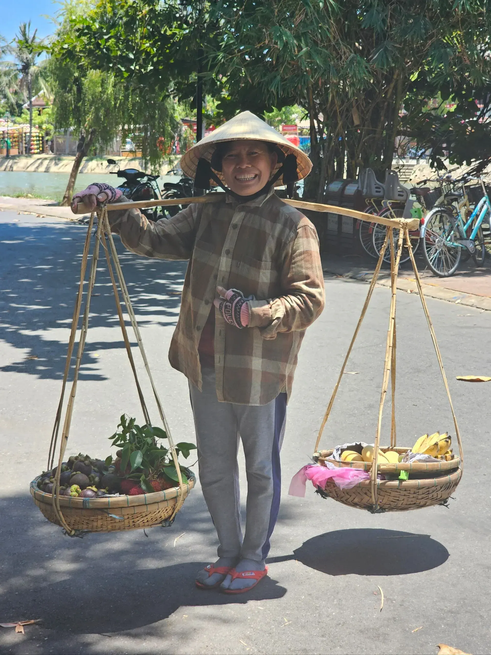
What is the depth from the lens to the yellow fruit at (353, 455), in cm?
332.2
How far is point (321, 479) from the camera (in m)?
3.00
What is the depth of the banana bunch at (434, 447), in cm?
329.1
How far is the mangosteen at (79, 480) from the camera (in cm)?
280.1
